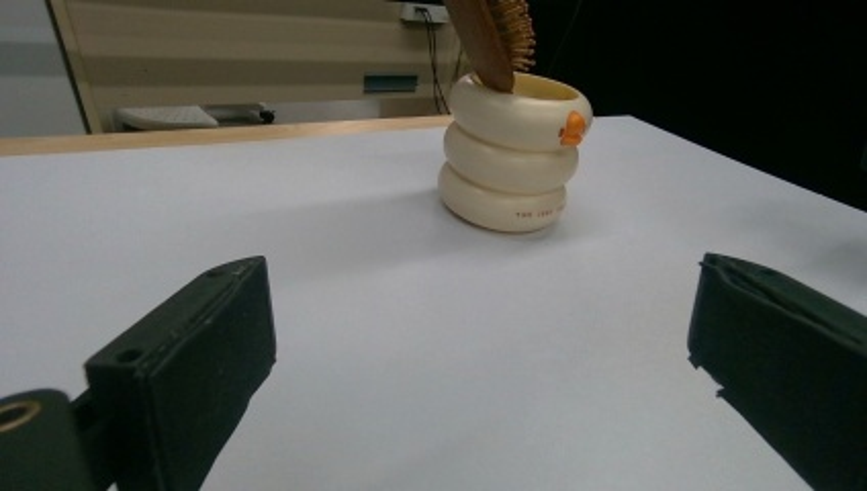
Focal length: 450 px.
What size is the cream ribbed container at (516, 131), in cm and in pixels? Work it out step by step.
Physical span ~ 9.7 cm
Edge pixels: (444, 142), (577, 161)
Span in the image = sqrt((577 - 444)**2 + (161 - 142)**2) = 134 px
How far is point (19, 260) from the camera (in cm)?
24.0
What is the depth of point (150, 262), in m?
0.253
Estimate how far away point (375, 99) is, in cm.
159.4
